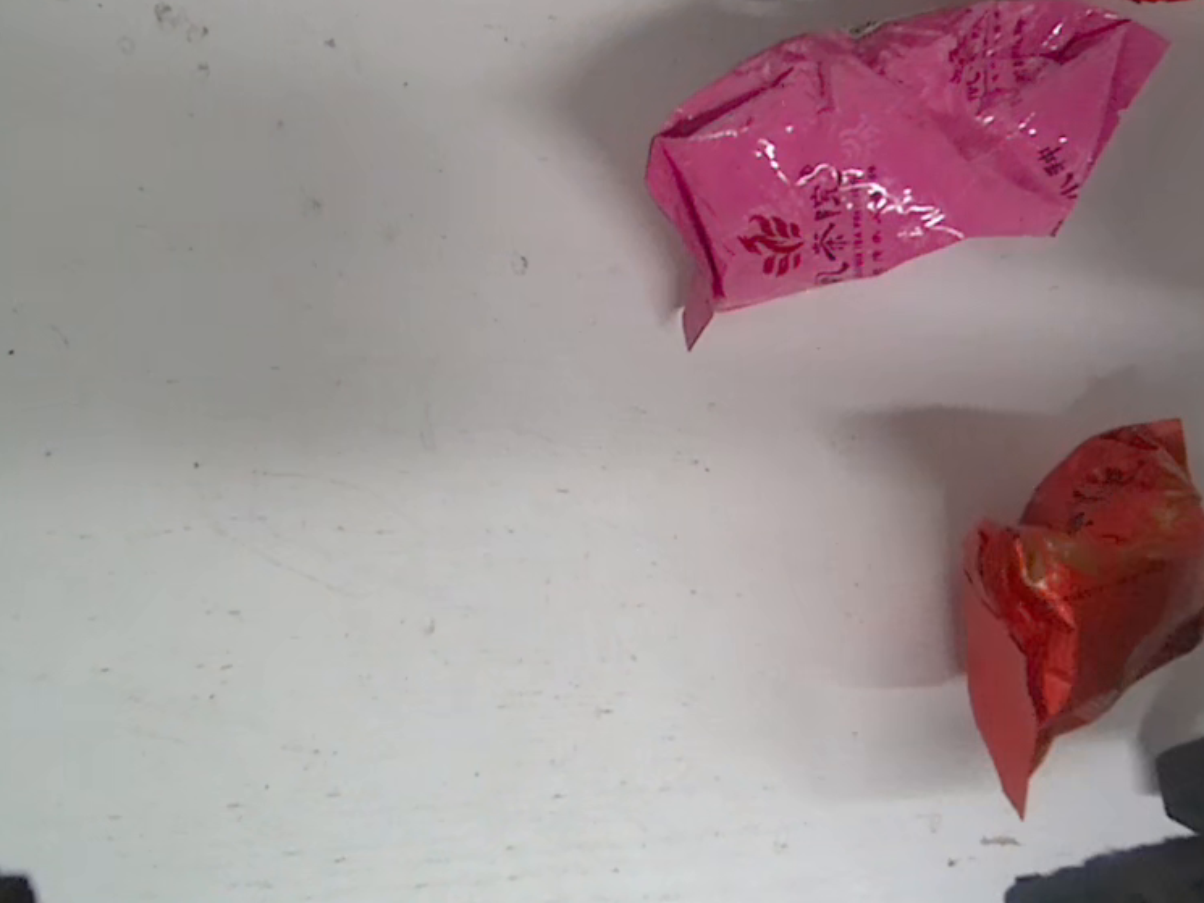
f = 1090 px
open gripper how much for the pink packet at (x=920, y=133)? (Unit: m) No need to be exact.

roughly 0.05 metres

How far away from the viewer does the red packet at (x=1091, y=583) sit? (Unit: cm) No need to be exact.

roughly 23 centimetres

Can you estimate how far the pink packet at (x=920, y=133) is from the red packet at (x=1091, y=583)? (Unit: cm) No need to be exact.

roughly 10 centimetres

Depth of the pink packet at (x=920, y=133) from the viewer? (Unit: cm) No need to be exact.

roughly 23 centimetres

